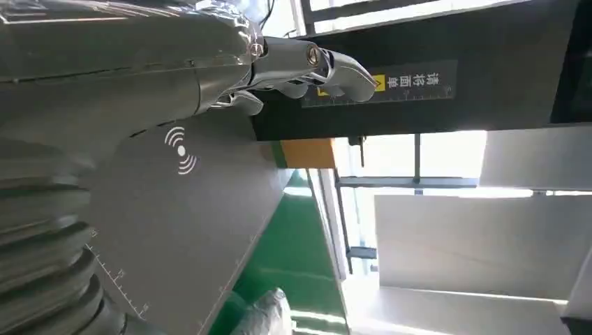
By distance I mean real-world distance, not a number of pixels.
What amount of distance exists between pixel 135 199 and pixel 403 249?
3.818 m

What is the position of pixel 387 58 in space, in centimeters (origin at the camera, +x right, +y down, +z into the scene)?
(11.5, -14.6, 39.4)

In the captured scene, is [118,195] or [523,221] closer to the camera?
[118,195]

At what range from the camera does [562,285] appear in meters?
3.297

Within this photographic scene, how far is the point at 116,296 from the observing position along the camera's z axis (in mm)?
256

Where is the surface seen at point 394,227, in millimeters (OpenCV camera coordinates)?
(1118, 706, 3591)

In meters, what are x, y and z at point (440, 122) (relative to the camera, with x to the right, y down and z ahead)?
(0.194, -0.065, 0.413)

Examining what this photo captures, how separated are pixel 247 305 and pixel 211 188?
0.217 m

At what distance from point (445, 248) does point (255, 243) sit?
3.556 meters

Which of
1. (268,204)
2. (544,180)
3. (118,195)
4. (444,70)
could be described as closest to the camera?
(118,195)

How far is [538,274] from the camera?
10.892 feet

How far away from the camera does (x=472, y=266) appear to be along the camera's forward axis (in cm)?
350.7

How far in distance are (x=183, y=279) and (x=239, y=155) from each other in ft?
0.689

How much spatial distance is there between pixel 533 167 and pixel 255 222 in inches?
126.42

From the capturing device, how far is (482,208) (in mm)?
3161

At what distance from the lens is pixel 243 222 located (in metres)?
0.487

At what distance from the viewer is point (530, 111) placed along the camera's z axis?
0.375 m

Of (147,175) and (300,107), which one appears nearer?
(147,175)

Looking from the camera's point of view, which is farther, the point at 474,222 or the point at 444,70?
the point at 474,222

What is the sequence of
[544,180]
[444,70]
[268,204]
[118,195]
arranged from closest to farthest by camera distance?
[118,195], [444,70], [268,204], [544,180]

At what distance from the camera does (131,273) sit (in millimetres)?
273

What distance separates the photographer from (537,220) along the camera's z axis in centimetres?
305.9

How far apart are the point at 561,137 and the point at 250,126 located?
313.9 centimetres
